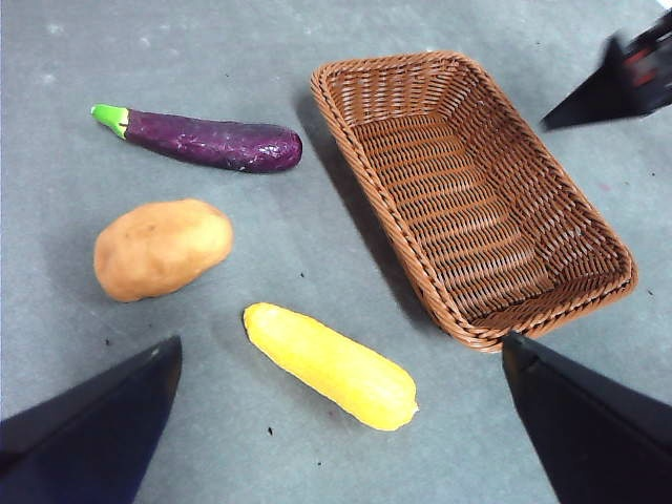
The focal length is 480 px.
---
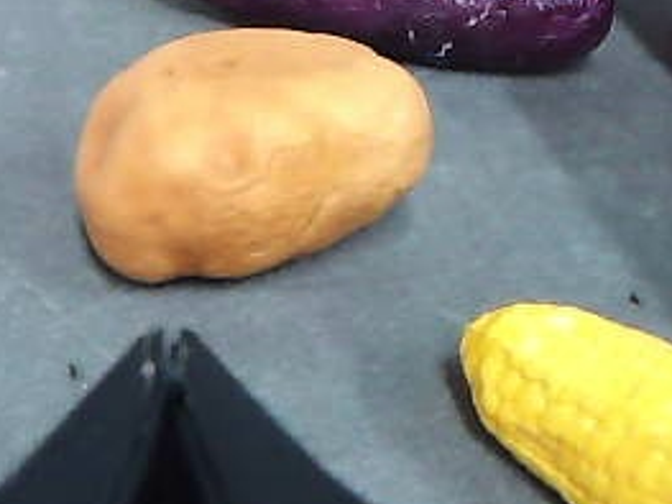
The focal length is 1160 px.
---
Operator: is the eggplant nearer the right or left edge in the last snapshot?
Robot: Right
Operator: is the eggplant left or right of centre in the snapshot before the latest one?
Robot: Left
